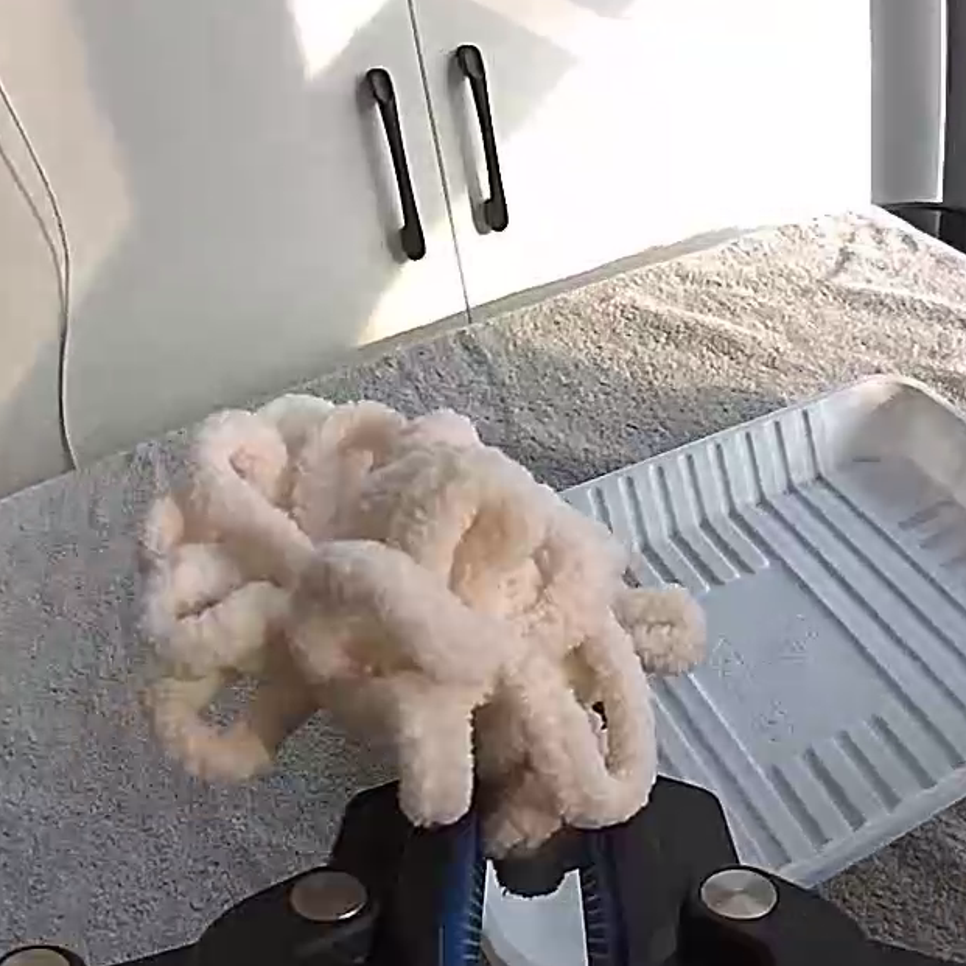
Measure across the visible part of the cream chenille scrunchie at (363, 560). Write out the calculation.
True size: about 5.3 cm
Opposite edges: (143, 547), (644, 677)
Size in the image = sqrt((644 - 143)^2 + (677 - 547)^2) = 518 px
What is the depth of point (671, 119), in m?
0.662
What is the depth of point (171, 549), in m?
0.093
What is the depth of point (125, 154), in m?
0.514
